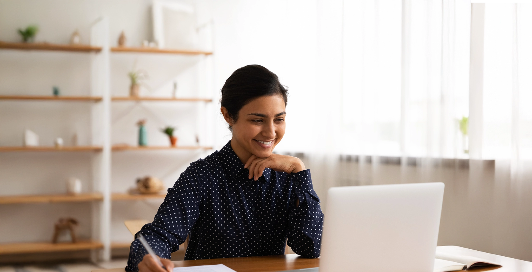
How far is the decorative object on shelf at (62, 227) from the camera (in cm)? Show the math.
Endpoints: (52, 239), (76, 239)
True span ≈ 20.4 cm
Span in pixels = 76 - 52 = 24 px
Focal length ≈ 460 px
Depth = focal length × true span / span in pixels = 460 × 20.4 / 24 = 391.0 cm
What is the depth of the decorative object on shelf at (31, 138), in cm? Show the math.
Endpoints: (28, 129), (28, 146)
True span ≈ 14.2 cm
Span in pixels = 146 - 129 = 17 px
Depth = focal length × true span / span in pixels = 460 × 14.2 / 17 = 384.2 cm
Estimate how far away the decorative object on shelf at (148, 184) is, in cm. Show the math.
Endpoints: (136, 185), (163, 184)
True span ≈ 23.6 cm
Span in pixels = √((163 - 136)² + (185 - 184)²) = 27 px
Depth = focal length × true span / span in pixels = 460 × 23.6 / 27 = 402.1 cm
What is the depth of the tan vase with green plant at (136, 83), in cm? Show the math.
Endpoints: (134, 70), (134, 96)
True span ≈ 24.1 cm
Span in pixels = 96 - 70 = 26 px
Depth = focal length × true span / span in pixels = 460 × 24.1 / 26 = 426.4 cm
